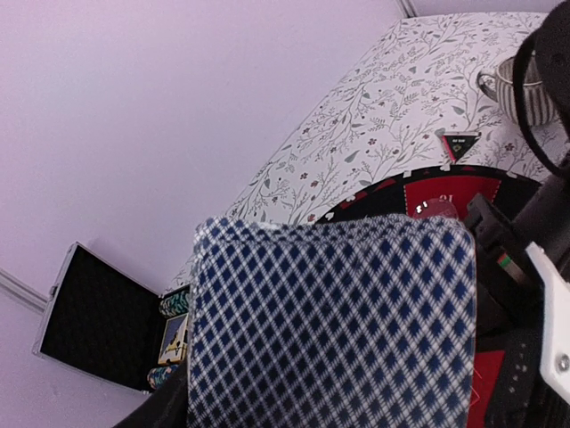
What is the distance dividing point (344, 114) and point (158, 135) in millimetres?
377

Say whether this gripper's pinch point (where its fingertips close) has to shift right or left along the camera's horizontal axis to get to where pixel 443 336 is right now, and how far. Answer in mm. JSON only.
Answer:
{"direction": "right", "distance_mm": 32}

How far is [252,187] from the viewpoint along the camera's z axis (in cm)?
65.3

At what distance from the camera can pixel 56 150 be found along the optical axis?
1.437 ft

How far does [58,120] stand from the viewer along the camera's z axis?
16.73 inches

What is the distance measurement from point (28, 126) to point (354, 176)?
0.584 metres

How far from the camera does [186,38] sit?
1.645 ft

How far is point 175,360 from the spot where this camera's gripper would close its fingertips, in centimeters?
42.8

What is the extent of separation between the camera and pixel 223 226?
78mm

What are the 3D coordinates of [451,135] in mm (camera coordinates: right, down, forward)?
(253, -111, 397)

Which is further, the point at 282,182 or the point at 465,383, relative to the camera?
the point at 282,182

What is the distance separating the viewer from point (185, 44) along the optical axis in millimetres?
505

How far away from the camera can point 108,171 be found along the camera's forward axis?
50.5cm

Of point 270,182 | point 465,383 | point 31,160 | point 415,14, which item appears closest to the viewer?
point 465,383

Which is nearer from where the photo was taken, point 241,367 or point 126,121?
point 241,367

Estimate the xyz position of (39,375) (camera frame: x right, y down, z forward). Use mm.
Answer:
(-406, 277, 342)

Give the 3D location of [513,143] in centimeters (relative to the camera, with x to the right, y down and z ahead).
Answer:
(31.4, -9.1, 32.4)

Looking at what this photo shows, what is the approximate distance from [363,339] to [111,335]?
0.518m

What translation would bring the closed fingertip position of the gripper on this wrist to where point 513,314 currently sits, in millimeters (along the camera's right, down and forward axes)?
(122, 3, 28)

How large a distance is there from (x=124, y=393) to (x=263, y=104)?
669mm

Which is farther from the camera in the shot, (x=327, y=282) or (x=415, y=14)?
(x=415, y=14)

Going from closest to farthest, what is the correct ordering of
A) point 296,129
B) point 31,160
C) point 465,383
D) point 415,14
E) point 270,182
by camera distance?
point 465,383 < point 31,160 < point 270,182 < point 296,129 < point 415,14

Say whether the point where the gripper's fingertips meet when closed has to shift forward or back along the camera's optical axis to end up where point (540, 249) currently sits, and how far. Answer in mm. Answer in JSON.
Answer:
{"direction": "forward", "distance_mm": 26}

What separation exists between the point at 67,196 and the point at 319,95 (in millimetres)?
598

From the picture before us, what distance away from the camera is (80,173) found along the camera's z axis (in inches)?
18.75

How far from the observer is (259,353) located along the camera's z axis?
0.063 m

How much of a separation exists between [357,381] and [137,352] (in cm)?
53.6
